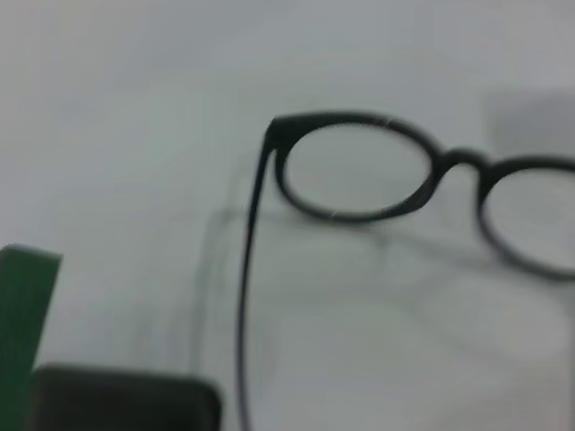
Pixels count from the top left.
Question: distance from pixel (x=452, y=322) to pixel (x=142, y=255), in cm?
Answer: 11.7 centimetres

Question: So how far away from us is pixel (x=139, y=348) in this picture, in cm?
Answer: 28.8 centimetres

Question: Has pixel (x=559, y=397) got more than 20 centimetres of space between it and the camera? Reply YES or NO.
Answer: YES

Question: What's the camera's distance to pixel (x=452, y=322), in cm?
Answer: 31.4 centimetres

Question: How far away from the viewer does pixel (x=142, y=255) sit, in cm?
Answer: 31.4 centimetres

